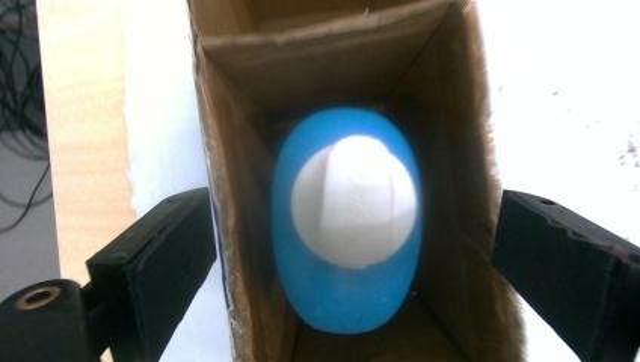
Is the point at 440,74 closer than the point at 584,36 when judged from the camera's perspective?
Yes

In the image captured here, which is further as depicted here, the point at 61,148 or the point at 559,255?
the point at 61,148

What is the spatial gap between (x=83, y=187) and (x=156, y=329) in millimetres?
298

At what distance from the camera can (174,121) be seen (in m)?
0.29

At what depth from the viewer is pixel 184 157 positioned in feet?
0.95

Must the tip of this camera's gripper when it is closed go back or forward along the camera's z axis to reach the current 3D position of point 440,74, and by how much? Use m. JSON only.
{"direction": "forward", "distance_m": 0.027}

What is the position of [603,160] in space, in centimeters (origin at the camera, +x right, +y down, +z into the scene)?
(24.2, -1.8, 27.8)

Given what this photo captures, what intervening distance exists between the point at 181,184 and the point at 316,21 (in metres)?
0.18

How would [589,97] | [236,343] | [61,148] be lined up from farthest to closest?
[61,148] → [589,97] → [236,343]

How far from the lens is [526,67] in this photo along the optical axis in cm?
28.3

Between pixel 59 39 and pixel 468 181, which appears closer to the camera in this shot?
pixel 468 181

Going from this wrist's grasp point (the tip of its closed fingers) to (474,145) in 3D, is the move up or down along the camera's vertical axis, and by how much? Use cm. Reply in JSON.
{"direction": "up", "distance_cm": 2.1}

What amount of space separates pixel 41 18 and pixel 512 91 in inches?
17.31

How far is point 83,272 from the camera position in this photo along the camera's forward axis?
0.975 ft

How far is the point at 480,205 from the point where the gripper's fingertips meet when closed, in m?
0.05

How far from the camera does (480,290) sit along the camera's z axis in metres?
0.13

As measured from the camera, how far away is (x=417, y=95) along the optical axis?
171mm

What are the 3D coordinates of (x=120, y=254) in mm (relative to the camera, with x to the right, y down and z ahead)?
(-39, 14, 64)

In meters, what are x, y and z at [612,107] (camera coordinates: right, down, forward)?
(0.251, -0.063, 0.280)

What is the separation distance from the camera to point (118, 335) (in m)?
0.06

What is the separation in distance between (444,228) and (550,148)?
0.19 metres

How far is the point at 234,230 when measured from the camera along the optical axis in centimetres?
11.2

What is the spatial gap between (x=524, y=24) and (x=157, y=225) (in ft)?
1.10

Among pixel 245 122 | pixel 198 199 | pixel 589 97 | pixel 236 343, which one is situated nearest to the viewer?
pixel 198 199

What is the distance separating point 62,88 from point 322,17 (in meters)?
0.25

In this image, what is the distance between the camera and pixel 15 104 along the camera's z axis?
0.96 m

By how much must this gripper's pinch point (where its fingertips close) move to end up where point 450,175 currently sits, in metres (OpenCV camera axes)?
(0.048, -0.010, 0.031)
